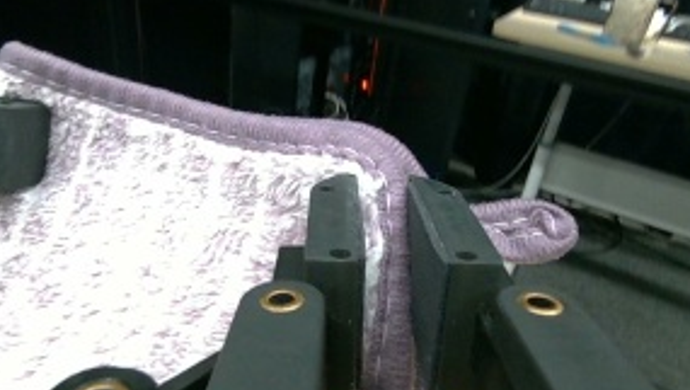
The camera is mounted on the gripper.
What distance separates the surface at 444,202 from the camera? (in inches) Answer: 3.7 inches
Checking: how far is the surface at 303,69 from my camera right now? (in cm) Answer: 160.4 centimetres
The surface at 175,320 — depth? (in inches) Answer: 4.4 inches
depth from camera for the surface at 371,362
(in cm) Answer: 8.8 centimetres
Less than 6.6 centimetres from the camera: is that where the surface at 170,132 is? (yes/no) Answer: no
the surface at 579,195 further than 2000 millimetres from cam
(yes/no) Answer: no
